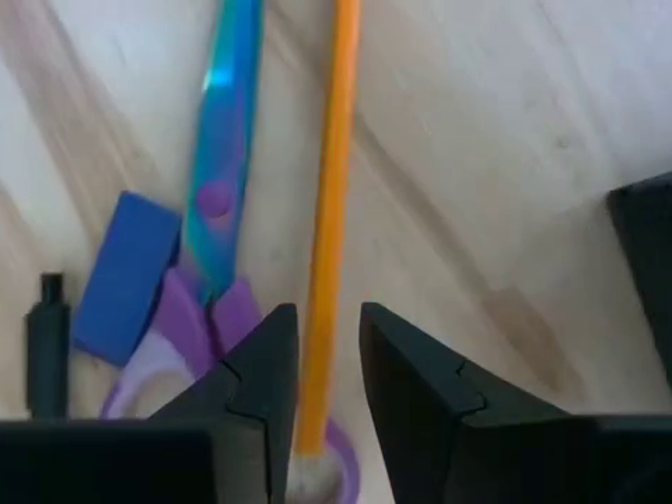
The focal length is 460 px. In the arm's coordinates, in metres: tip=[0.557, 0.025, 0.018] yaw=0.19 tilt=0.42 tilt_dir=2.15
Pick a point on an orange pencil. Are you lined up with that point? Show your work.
Orange pencil: at (328, 226)
Going straight down, the gripper lands at: (341, 324)
Error right in the image ≈ -0.003 m
Error up in the image ≈ 0.026 m
Image right, in the arm's axes = (cos(yaw), sin(yaw)) = (cos(0.19), sin(0.19)) = (0.982, 0.189)
Image up, in the arm's axes = (-sin(yaw), cos(yaw)) = (-0.189, 0.982)
Move = error right * image right + error up * image up = -0.003 * (0.982, 0.189) + 0.026 * (-0.189, 0.982) = (-0.008, 0.025) m
Target = tip + move = (0.557, 0.025) + (-0.008, 0.025) = (0.549, 0.050) m
Distance to move = sqrt((-0.008)^2 + 0.025^2) = 0.026 m
Lined up (within 0.02 m)? 0.026 >= 0.02, so no
